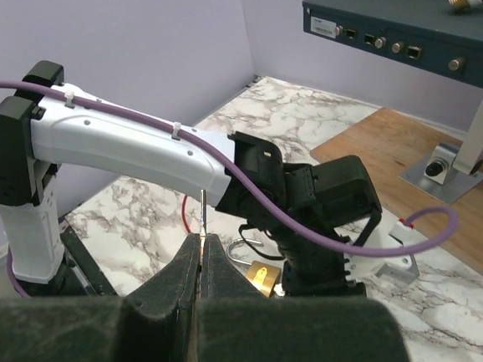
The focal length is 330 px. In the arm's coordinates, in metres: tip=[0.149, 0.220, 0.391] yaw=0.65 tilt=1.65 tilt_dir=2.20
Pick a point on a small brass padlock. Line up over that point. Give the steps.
Small brass padlock: pixel (262, 275)
Going straight down, the gripper lands: below the picture
Error right in the picture ≈ -0.003 m
Error up in the picture ≈ 0.198 m
Picture right, in the arm's axes = (cos(yaw), sin(yaw)) = (cos(0.65), sin(0.65)) = (0.796, 0.605)
Picture up, in the arm's axes = (-sin(yaw), cos(yaw)) = (-0.605, 0.796)
Move = error right × picture right + error up × picture up = -0.003 × (0.796, 0.605) + 0.198 × (-0.605, 0.796) = (-0.122, 0.156) m
Goal = tip + move = (0.149, 0.220) + (-0.122, 0.156) = (0.027, 0.376) m
Distance to move = √((-0.122)² + 0.156²) = 0.198 m
Already lined up (within 0.02 m)? 0.198 ≥ 0.02, so no
